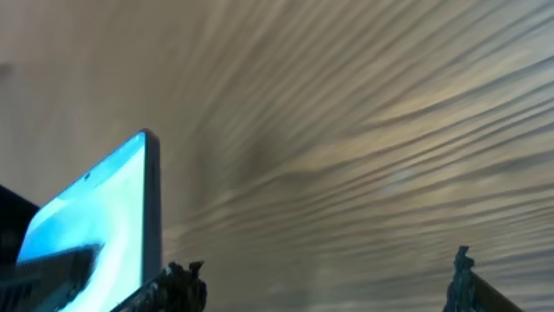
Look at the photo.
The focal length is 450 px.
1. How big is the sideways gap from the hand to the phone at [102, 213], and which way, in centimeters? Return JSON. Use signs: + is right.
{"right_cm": -9.2}
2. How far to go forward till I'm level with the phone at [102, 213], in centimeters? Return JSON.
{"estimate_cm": 7.9}
